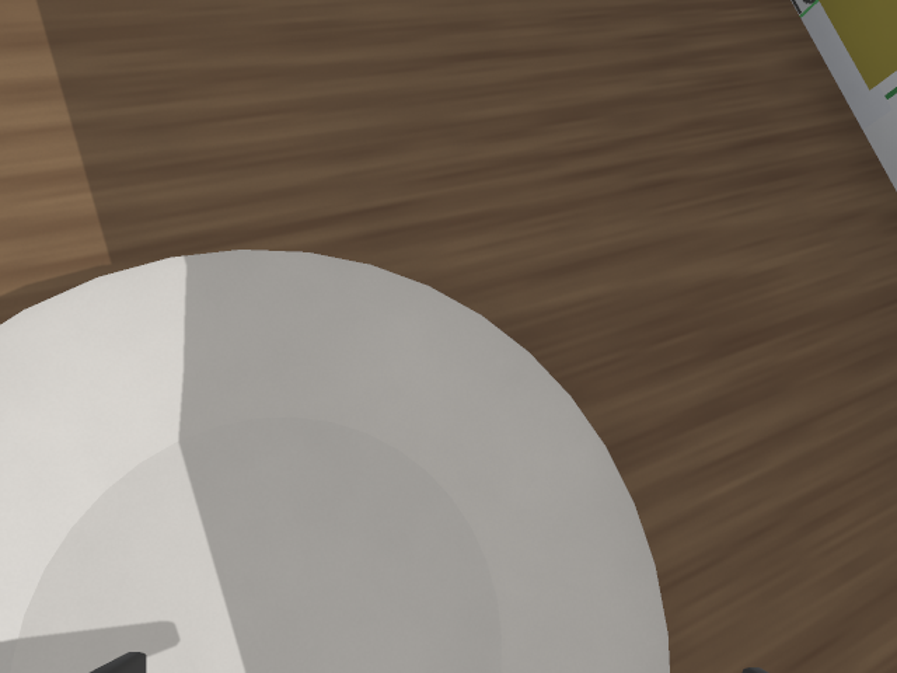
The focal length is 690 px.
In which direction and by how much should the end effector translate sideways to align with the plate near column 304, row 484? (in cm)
4.1 cm to the left
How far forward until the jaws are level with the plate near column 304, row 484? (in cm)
7.4 cm
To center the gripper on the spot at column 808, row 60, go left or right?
right
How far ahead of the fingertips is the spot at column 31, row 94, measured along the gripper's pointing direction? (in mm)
89 mm
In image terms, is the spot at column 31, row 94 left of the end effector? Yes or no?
yes
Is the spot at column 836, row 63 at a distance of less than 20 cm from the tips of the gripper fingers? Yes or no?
no
